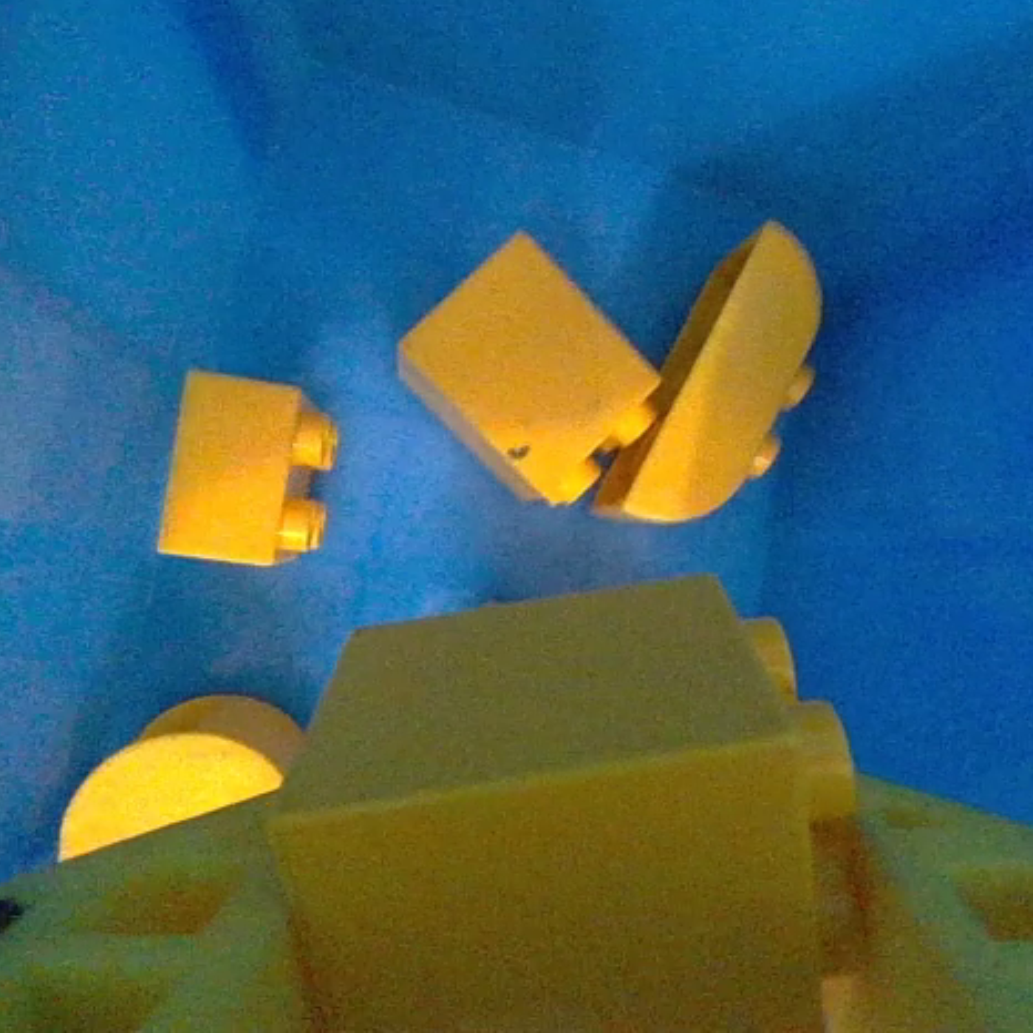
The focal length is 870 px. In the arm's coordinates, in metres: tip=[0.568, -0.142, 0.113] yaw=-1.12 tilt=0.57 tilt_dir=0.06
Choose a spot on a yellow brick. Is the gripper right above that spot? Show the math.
Yellow brick: pixel (541, 812)
Spot straight below the gripper: (596, 816)
Error right in the picture ≈ -0.011 m
Error up in the picture ≈ 0.010 m
Picture right, in the arm's axes = (cos(yaw), sin(yaw)) = (cos(-1.12), sin(-1.12)) = (0.436, -0.900)
Picture up, in the arm's axes = (-sin(yaw), cos(yaw)) = (0.900, 0.436)
Move = error right × picture right + error up × picture up = -0.011 × (0.436, -0.900) + 0.010 × (0.900, 0.436) = (0.004, 0.014) m
Target = tip + move = (0.568, -0.142) + (0.004, 0.014) = (0.572, -0.128) m
Length of the move = √(0.004² + 0.014²) = 0.015 m
Lined up (within 0.02 m)? 0.015 < 0.02, so yes
